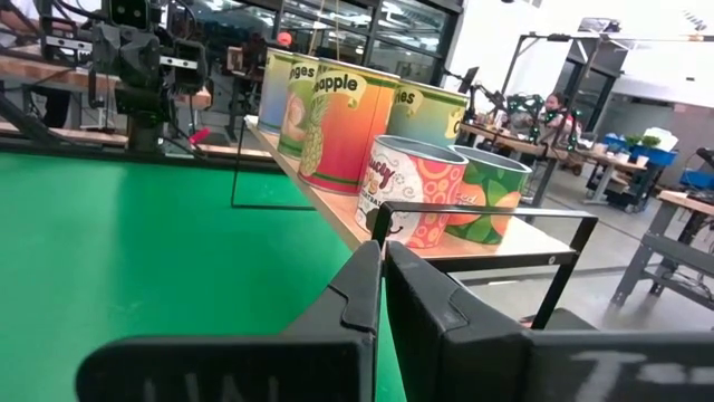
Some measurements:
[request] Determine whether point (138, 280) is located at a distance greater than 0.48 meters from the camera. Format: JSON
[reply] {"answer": false}
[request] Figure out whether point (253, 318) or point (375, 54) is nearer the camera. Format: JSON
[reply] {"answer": "point (253, 318)"}
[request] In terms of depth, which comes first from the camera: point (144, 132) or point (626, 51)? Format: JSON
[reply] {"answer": "point (144, 132)"}
